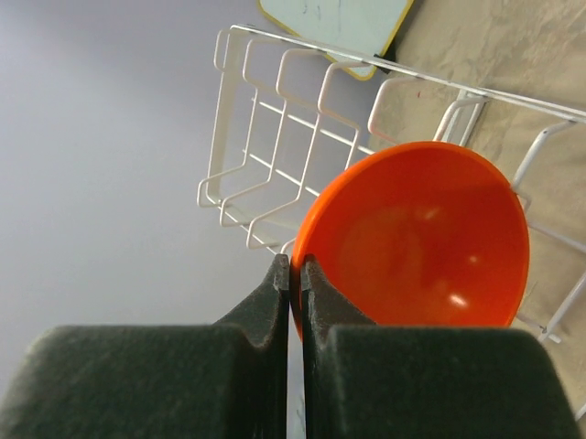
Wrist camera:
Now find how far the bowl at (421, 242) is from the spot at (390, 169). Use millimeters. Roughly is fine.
47
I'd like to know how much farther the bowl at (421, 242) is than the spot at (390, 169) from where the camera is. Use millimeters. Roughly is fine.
29
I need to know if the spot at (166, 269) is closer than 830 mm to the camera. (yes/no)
Yes.
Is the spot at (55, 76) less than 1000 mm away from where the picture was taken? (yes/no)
Yes.
